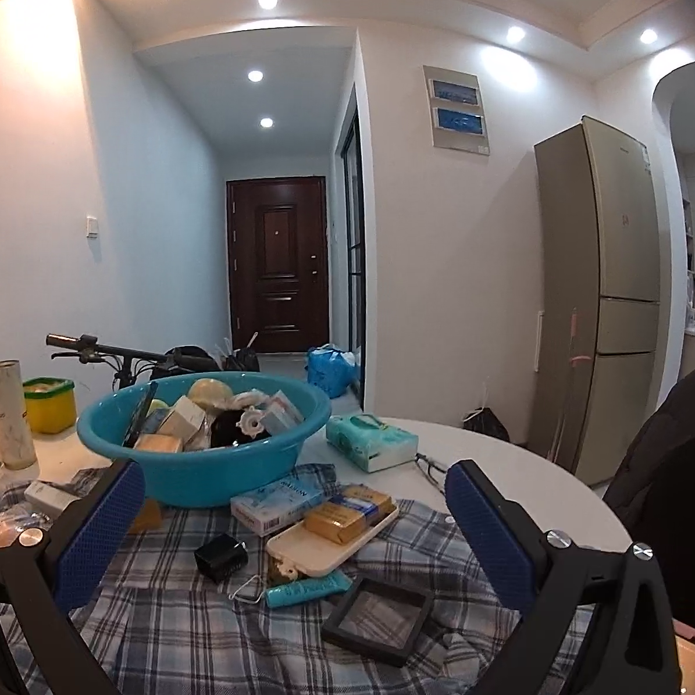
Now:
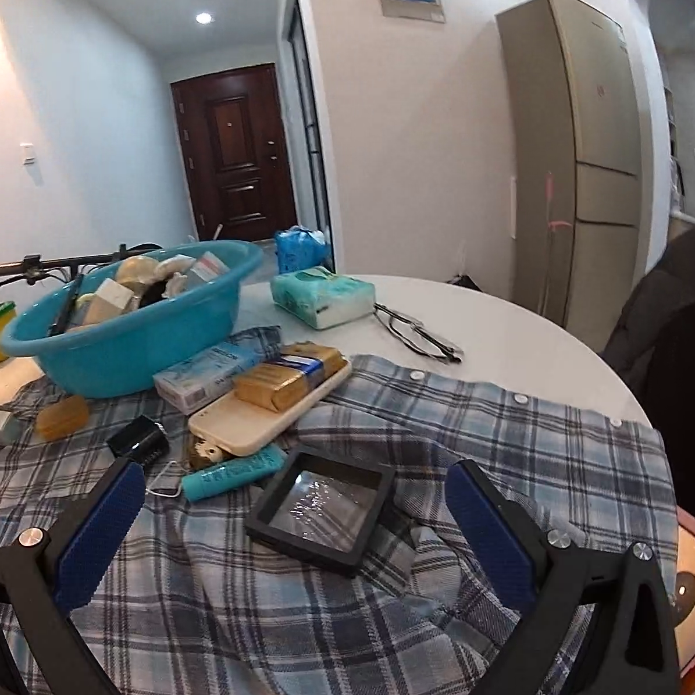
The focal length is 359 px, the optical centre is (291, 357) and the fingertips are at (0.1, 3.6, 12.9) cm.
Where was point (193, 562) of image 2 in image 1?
[276, 654]
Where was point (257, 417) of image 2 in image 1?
[325, 547]
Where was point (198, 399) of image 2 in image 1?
[272, 525]
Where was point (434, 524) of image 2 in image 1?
[461, 631]
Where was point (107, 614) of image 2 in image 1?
[195, 689]
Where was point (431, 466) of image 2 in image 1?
[462, 591]
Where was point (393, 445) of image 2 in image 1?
[434, 576]
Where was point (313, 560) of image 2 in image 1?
[371, 654]
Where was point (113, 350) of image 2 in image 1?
[196, 472]
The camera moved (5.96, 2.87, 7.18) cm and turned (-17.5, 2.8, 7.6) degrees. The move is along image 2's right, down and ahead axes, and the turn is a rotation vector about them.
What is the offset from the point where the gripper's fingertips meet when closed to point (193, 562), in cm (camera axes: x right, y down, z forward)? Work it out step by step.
Same point in image 1: (276, 654)
Lens distortion: too large to triangulate
Depth ≈ 17.5 cm
Right of the camera ≈ -5.6 cm
Down from the camera ≈ 11.7 cm
Offset = (right, down, depth) - fingertips = (-5.6, 11.7, 17.5) - (0.1, 3.6, 12.9) = (-5.7, 8.1, 4.6) cm
If I closed now, would that point be between the fingertips? no
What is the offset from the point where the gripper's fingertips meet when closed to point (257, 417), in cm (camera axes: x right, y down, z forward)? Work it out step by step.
Same point in image 1: (325, 547)
Lens distortion: too large to triangulate
Depth ≈ 27.8 cm
Right of the camera = (x - centre x) · depth / focal length = (257 - 291) · 27.8 / 359 = -2.6 cm
Down from the camera = (y - centre y) · depth / focal length = (417 - 357) · 27.8 / 359 = 4.6 cm
Offset = (right, down, depth) - fingertips = (-2.6, 4.6, 27.8) - (0.1, 3.6, 12.9) = (-2.7, 1.0, 14.9) cm
If I closed now, would that point be between the fingertips? no
